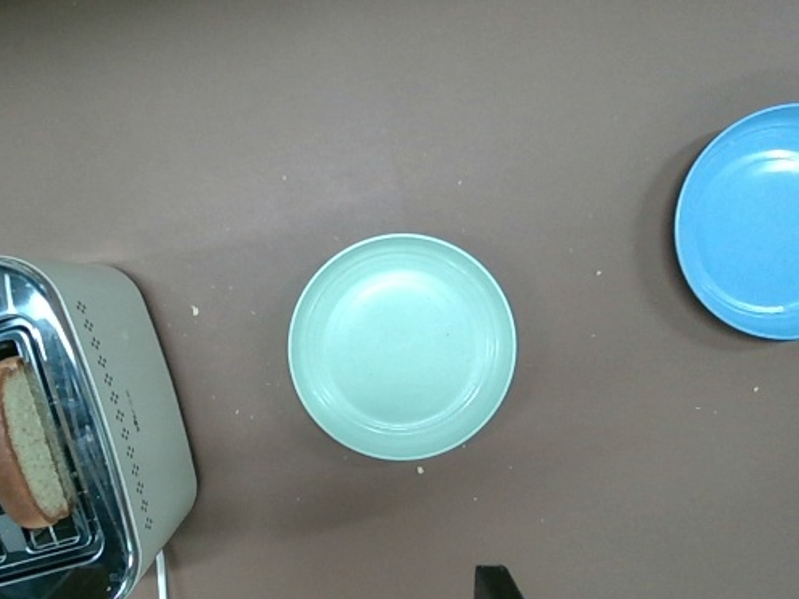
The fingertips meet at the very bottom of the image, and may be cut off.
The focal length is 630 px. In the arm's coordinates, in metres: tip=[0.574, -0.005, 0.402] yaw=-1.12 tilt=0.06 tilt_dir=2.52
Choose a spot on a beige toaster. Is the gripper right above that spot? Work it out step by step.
Beige toaster: pixel (134, 417)
Where the gripper would land: (343, 360)
Error right in the picture: about -0.151 m
Error up in the picture: about -0.025 m
Picture right, in the arm's axes = (cos(yaw), sin(yaw)) = (cos(-1.12), sin(-1.12)) = (0.436, -0.900)
Picture up, in the arm's axes = (-sin(yaw), cos(yaw)) = (0.900, 0.436)
Move = error right * picture right + error up * picture up = -0.151 * (0.436, -0.900) + (-0.025) * (0.900, 0.436) = (-0.088, 0.125) m
Target = tip + move = (0.574, -0.005) + (-0.088, 0.125) = (0.486, 0.120) m
Length of the move = sqrt((-0.088)^2 + 0.125^2) = 0.153 m
Lined up (within 0.02 m)? 0.153 >= 0.02, so no
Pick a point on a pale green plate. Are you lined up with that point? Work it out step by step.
Pale green plate: pixel (401, 347)
Where the gripper would land: (343, 360)
Error right in the picture: about 0.052 m
Error up in the picture: about 0.011 m
Picture right, in the arm's axes = (cos(yaw), sin(yaw)) = (cos(-1.12), sin(-1.12)) = (0.436, -0.900)
Picture up, in the arm's axes = (-sin(yaw), cos(yaw)) = (0.900, 0.436)
Move = error right * picture right + error up * picture up = 0.052 * (0.436, -0.900) + 0.011 * (0.900, 0.436) = (0.033, -0.042) m
Target = tip + move = (0.574, -0.005) + (0.033, -0.042) = (0.607, -0.047) m
Length of the move = sqrt(0.033^2 + (-0.042)^2) = 0.053 m
Lined up (within 0.02 m)? 0.053 >= 0.02, so no
